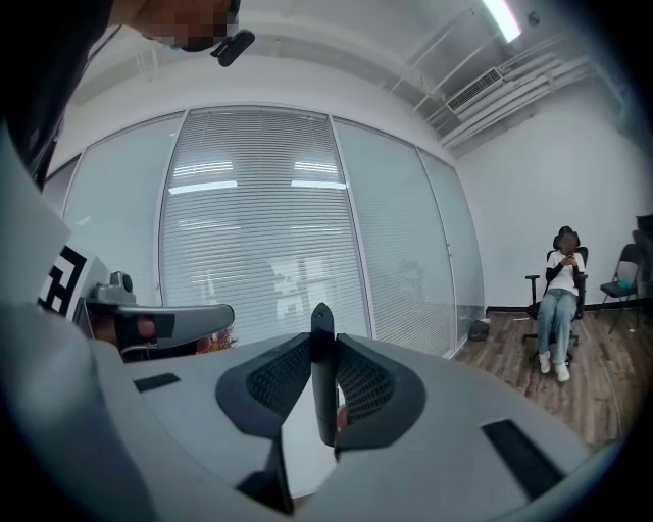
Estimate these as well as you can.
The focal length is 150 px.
How far is the spot at x=369, y=139 located from the spot at x=428, y=208 in inches? Format: JSON
=> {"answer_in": 32.8}
What distance separates the spot at x=464, y=211 from the spot at x=304, y=118 in inches? Format: JSON
=> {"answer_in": 87.3}
From the camera, how far is the spot at x=369, y=139 in inches? Format: JSON
=> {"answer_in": 44.8}
What's the distance between the spot at x=236, y=231 and the spot at x=249, y=275 in inches? Format: JSON
=> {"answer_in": 8.9}
Estimate the camera's range to the spot at x=304, y=118. Answer in inches. Format: JSON
=> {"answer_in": 36.8}
Which one is closer to the lens, the spot at x=213, y=308 or the spot at x=428, y=208, in this image? Format: JSON
=> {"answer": "spot at x=213, y=308"}
